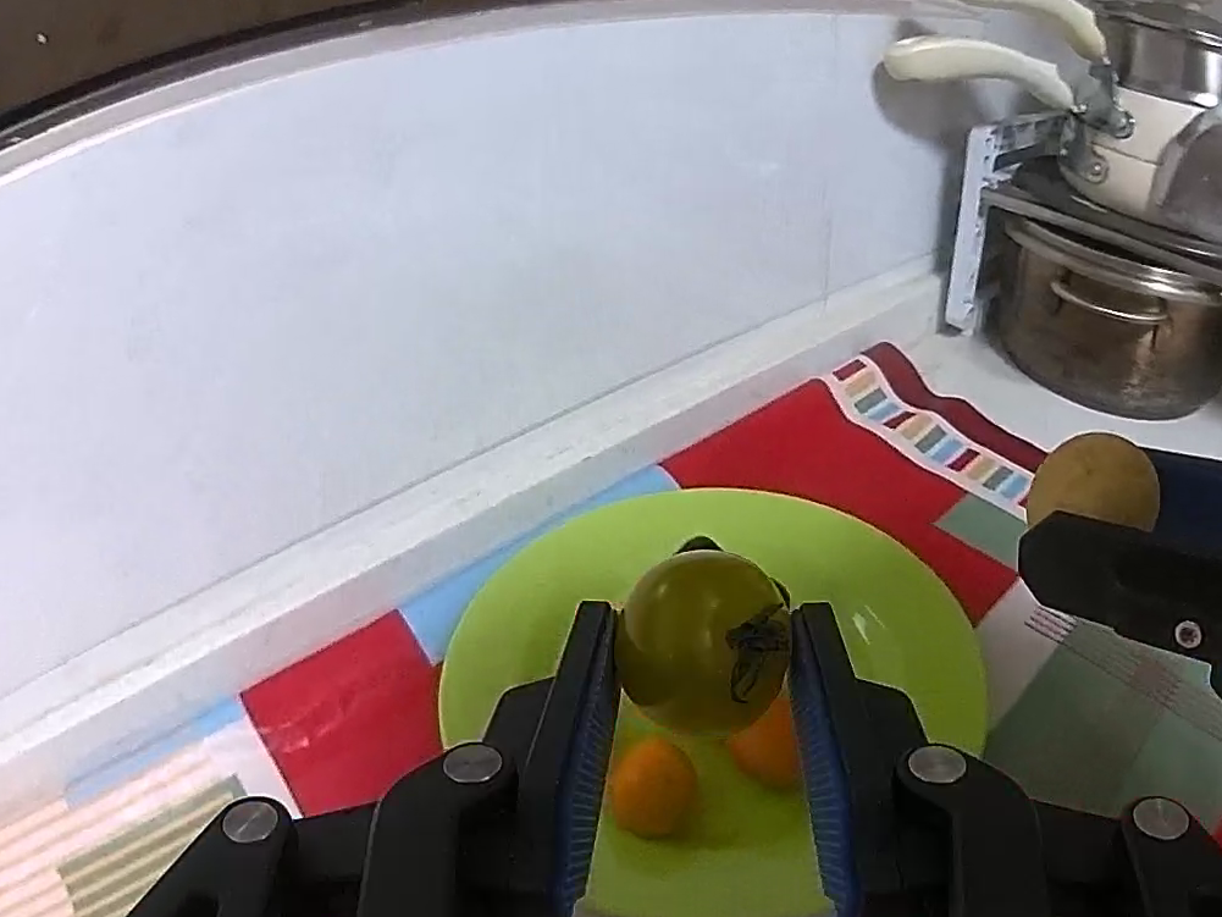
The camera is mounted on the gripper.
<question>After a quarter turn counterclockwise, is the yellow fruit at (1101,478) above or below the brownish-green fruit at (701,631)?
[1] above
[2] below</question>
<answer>1</answer>
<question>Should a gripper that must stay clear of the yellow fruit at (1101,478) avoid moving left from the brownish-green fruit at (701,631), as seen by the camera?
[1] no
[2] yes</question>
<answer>1</answer>
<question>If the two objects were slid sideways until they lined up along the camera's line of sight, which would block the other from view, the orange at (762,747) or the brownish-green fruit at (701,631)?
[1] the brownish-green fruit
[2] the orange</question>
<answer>1</answer>
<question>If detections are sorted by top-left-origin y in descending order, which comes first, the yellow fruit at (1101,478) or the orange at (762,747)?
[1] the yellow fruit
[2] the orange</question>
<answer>2</answer>
